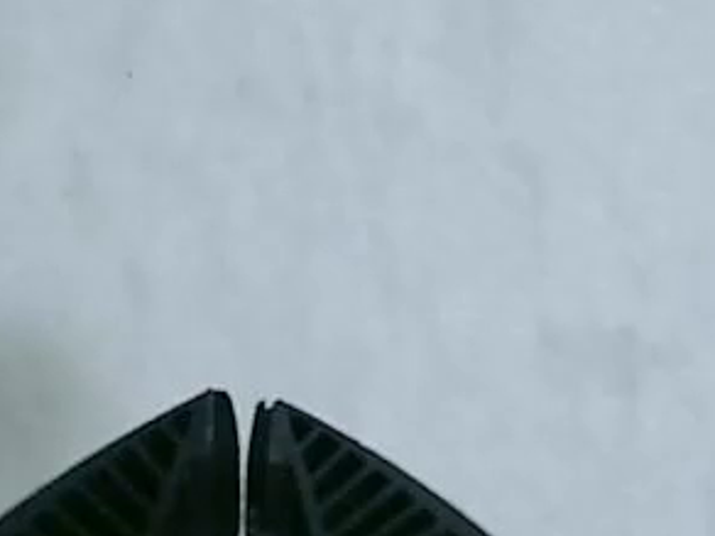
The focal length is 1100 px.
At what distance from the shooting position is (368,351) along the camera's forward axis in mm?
169

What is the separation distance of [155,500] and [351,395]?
57 millimetres

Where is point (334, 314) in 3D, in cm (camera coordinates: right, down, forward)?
(-0.4, 0.7, 16.8)

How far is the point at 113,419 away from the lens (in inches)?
6.02

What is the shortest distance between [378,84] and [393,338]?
1.65 inches

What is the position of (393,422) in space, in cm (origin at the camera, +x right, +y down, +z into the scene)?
(0.5, 2.4, 16.8)

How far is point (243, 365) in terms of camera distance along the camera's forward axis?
16.1 cm

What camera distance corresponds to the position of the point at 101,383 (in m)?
0.153

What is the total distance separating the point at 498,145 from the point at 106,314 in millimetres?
72

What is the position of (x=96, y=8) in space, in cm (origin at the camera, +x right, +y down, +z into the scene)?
(-3.9, -3.9, 16.4)

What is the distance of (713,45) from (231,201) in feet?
0.325

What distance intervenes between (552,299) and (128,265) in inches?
2.76

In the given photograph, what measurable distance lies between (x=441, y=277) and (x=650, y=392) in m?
0.041

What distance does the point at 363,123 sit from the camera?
177 mm

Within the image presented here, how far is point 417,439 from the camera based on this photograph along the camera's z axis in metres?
0.169

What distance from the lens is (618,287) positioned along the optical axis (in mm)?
188

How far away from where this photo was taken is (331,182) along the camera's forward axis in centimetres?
17.3

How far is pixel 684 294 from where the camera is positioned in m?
0.193
